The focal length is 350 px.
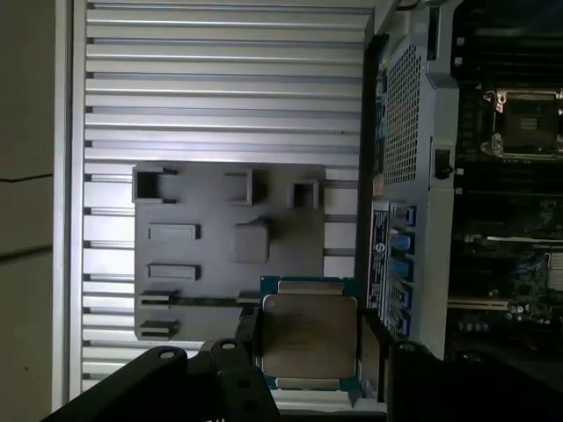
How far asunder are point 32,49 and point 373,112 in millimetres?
1393

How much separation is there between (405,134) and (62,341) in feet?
1.449

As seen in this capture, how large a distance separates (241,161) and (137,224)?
14.0 cm

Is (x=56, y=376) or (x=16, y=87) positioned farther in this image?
(x=16, y=87)

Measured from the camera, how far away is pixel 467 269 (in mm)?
380

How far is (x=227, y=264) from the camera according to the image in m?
0.401

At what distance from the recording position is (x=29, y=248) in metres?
0.642

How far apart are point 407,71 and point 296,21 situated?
178 millimetres

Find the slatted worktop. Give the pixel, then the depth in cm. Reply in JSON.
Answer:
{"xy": [220, 88], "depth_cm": 40.0}

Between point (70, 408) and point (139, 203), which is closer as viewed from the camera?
point (70, 408)

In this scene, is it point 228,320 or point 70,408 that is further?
point 228,320

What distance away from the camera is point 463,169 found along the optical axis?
1.174ft

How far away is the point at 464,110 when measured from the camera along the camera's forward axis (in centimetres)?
37.1

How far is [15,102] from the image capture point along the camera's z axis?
48.68 inches

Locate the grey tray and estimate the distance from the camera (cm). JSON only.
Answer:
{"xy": [193, 229], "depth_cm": 38.8}

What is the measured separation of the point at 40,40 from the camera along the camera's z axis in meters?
1.229

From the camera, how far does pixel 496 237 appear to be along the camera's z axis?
1.017ft

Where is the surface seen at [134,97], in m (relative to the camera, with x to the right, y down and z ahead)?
(-0.173, -0.138, 0.403)

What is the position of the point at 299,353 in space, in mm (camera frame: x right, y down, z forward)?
(8, 63, 158)
